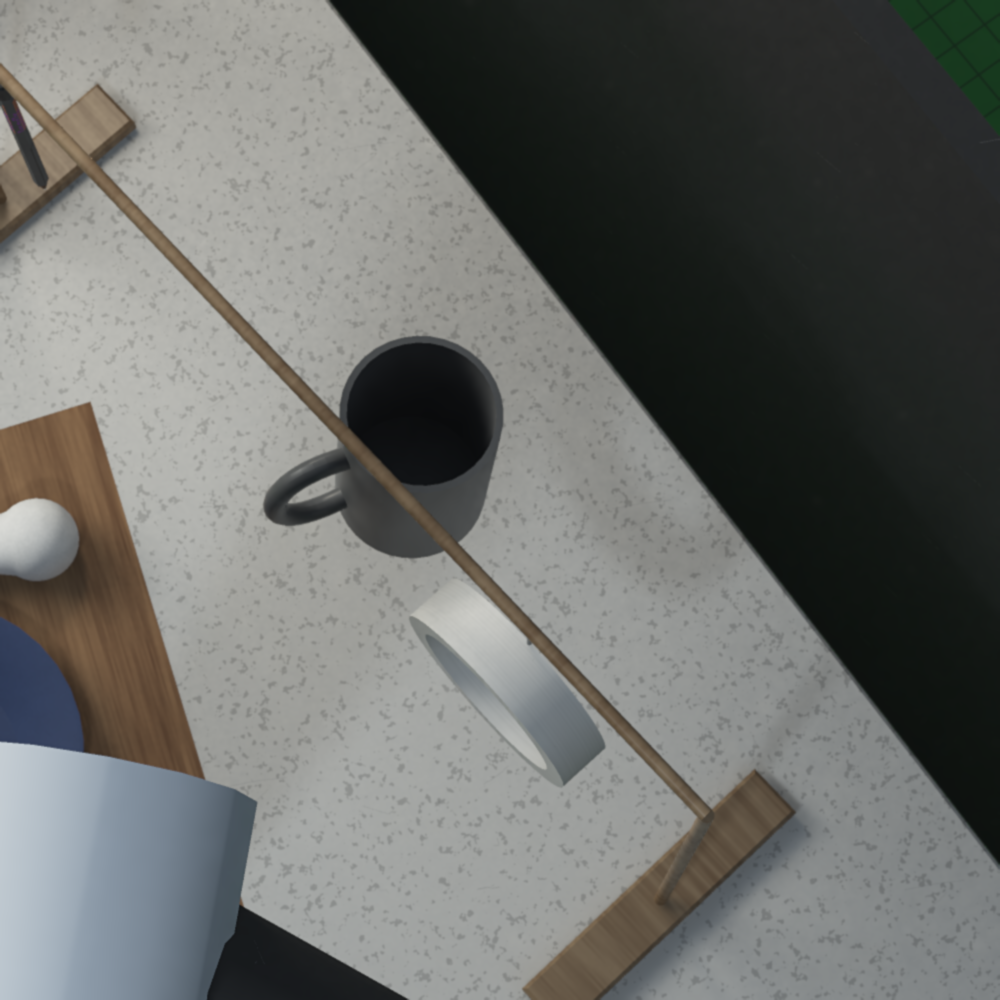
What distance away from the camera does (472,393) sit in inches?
48.74

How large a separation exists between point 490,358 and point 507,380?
0.015 metres

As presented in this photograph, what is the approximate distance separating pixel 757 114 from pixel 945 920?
0.424m

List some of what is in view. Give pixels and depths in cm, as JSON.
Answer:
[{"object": "pencil", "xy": [23, 138], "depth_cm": 128.7}]

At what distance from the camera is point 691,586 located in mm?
1493

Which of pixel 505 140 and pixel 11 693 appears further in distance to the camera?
pixel 505 140

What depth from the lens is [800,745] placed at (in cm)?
147.4

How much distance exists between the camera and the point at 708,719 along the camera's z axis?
1.477 m

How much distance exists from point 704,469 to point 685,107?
55.5cm

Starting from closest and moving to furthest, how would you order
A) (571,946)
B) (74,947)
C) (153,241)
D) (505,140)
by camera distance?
(74,947) < (153,241) < (571,946) < (505,140)

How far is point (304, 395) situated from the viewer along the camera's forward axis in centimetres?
117.7

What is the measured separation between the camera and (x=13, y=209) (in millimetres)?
1528

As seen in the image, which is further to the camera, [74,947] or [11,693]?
[11,693]

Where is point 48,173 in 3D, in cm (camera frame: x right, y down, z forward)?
(-23.8, -17.2, 153.3)

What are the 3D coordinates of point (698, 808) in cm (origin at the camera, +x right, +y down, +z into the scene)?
(7.8, 12.1, 113.7)

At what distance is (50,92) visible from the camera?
1.556 meters

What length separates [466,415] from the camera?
1.270m

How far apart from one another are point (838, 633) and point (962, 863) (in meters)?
0.632
